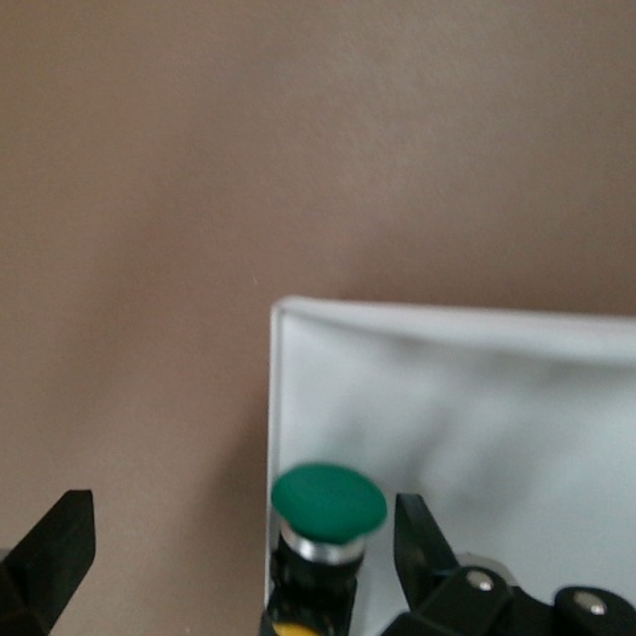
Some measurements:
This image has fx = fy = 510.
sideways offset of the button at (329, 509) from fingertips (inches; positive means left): -1
